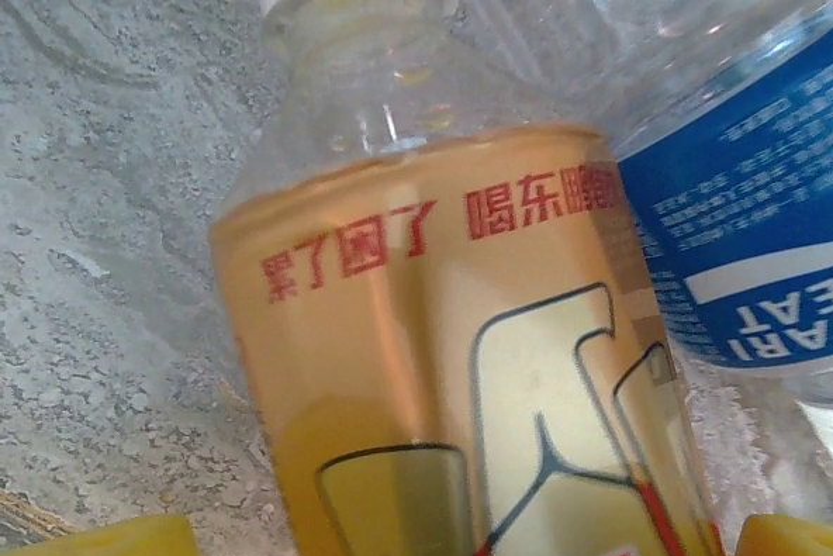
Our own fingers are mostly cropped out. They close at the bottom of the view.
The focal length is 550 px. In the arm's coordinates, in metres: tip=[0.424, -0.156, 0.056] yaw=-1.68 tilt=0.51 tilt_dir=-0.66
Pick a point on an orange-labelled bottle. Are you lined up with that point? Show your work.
Orange-labelled bottle: at (466, 421)
Spot straight below the gripper: (464, 546)
Error right in the image ≈ -0.008 m
Error up in the image ≈ 0.026 m
Image right, in the arm's axes = (cos(yaw), sin(yaw)) = (cos(-1.68), sin(-1.68)) = (-0.109, -0.994)
Image up, in the arm's axes = (-sin(yaw), cos(yaw)) = (0.994, -0.109)
Move = error right × image right + error up × image up = -0.008 × (-0.109, -0.994) + 0.026 × (0.994, -0.109) = (0.027, 0.005) m
Goal = tip + move = (0.424, -0.156) + (0.027, 0.005) = (0.451, -0.151) m
Length of the move = √(0.027² + 0.005²) = 0.027 m
Lined up (within 0.02 m)? 0.027 ≥ 0.02, so no
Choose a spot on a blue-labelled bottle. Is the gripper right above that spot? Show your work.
Blue-labelled bottle: at (776, 211)
Spot straight below the gripper: (464, 546)
Error right in the image ≈ 0.043 m
Error up in the image ≈ 0.055 m
Image right, in the arm's axes = (cos(yaw), sin(yaw)) = (cos(-1.68), sin(-1.68)) = (-0.109, -0.994)
Image up, in the arm's axes = (-sin(yaw), cos(yaw)) = (0.994, -0.109)
Move = error right × image right + error up × image up = 0.043 × (-0.109, -0.994) + 0.055 × (0.994, -0.109) = (0.050, -0.049) m
Goal = tip + move = (0.424, -0.156) + (0.050, -0.049) = (0.474, -0.205) m
Length of the move = √(0.050² + (-0.049)²) = 0.070 m
Lined up (within 0.02 m)? 0.070 ≥ 0.02, so no
